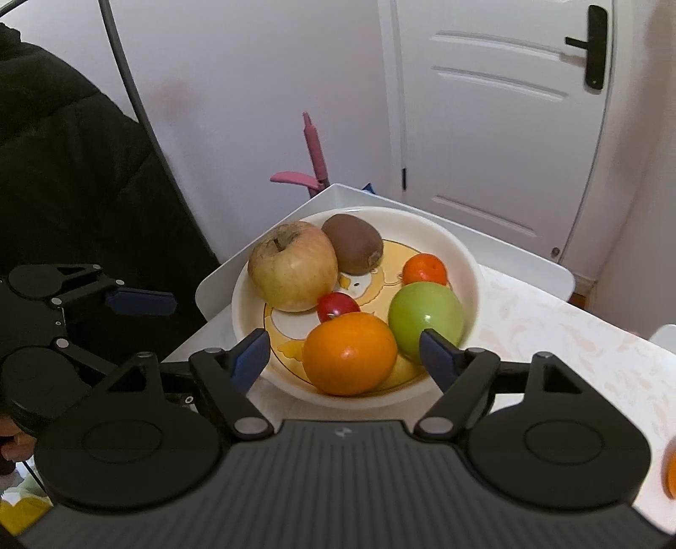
**Question:** Range to the spot at pixel 228,250?
1. 84.2 centimeters
2. 120.7 centimeters
**Answer:** 1

**Question:** How far from the camera would you say the spot at pixel 253,284 is?
1. 24.2 centimeters
2. 47.1 centimeters
**Answer:** 1

**Question:** Who's closer to the camera, the spot at pixel 292,320 or the spot at pixel 394,309?
1. the spot at pixel 394,309
2. the spot at pixel 292,320
**Answer:** 1

**Question:** the depth at the spot at pixel 511,205?
1. 109.7 centimeters
2. 61.6 centimeters
**Answer:** 1

